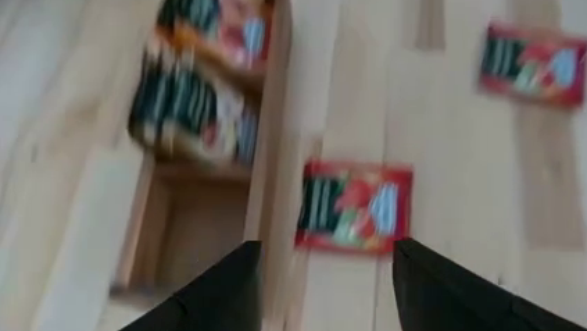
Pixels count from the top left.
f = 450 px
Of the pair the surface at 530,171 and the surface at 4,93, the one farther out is the surface at 4,93.
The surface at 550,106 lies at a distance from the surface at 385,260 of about 17.0cm.
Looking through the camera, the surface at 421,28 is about 37.0cm away.
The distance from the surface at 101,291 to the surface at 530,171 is 30.3cm.
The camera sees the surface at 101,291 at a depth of 29.5cm.
